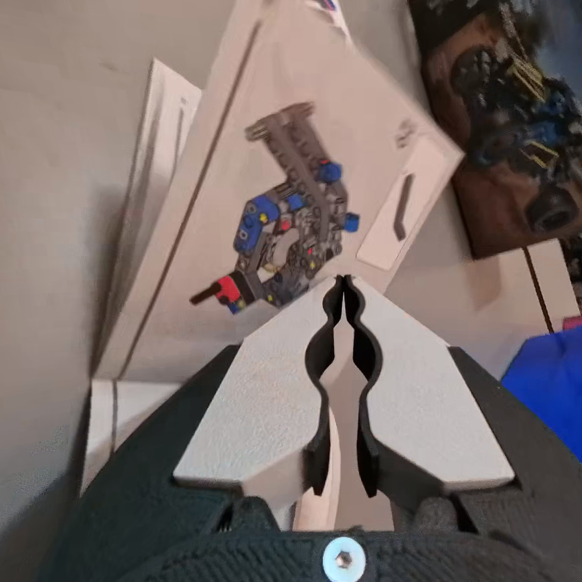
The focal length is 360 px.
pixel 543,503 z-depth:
5.3cm
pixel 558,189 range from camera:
26.2cm
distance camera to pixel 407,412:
7.2cm
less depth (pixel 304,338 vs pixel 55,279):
pixel 304,338
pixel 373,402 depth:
7.6cm
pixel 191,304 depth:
13.3cm
